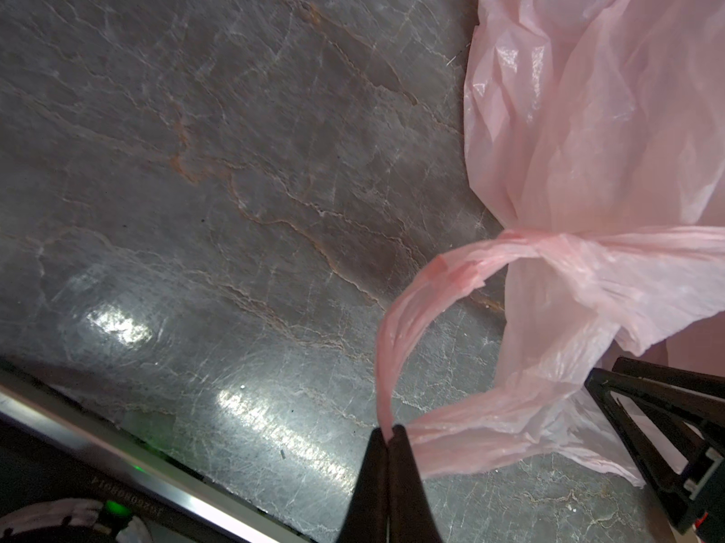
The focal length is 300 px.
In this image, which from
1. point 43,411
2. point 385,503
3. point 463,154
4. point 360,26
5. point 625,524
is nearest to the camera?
point 385,503

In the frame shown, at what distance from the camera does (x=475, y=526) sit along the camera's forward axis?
0.733 ft

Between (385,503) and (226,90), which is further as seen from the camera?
(226,90)

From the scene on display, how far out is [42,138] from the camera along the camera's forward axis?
0.136 metres

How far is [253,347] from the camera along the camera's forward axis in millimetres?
167

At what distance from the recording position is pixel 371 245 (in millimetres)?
183

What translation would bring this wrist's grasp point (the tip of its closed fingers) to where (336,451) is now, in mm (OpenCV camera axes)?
(-22, 50, 91)

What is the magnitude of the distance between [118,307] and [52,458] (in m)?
0.064

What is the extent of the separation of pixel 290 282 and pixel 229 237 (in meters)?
0.037

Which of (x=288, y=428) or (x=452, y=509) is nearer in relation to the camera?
(x=288, y=428)

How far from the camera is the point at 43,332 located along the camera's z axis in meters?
0.141

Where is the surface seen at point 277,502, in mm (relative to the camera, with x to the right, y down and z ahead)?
(-46, 120, 176)

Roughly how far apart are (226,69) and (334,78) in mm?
54

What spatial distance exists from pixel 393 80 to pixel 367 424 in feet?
0.640

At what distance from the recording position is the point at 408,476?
7.3 centimetres

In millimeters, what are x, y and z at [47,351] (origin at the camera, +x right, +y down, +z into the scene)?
(-132, 32, 141)

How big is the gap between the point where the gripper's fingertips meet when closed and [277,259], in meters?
0.106

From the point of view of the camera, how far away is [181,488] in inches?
5.90

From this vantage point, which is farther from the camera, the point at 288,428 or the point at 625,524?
the point at 625,524

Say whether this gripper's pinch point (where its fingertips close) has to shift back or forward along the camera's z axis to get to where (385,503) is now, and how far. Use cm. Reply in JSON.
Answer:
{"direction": "back", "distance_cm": 2.7}

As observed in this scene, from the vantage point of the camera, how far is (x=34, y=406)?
0.141 m

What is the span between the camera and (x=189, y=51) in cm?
14.9

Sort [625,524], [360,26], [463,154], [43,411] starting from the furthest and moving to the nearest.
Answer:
[625,524] → [463,154] → [360,26] → [43,411]

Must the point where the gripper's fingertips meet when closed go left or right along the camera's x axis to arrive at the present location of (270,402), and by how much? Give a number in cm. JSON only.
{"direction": "left", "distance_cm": 5.6}

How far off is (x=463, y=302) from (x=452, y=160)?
89 mm

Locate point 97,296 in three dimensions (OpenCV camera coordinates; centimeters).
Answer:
(-11.5, 1.0, 14.5)
